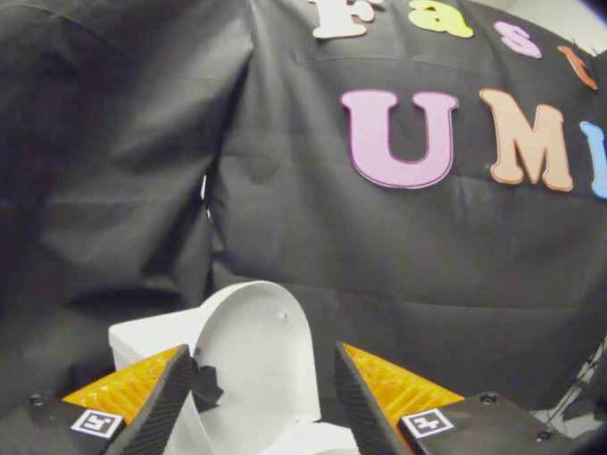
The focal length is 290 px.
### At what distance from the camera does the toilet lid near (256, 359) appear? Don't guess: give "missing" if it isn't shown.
Around 18.0in

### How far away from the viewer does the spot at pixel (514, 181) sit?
Around 23.5in

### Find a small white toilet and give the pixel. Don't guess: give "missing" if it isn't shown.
(237, 403)

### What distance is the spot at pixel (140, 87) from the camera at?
Around 19.9in

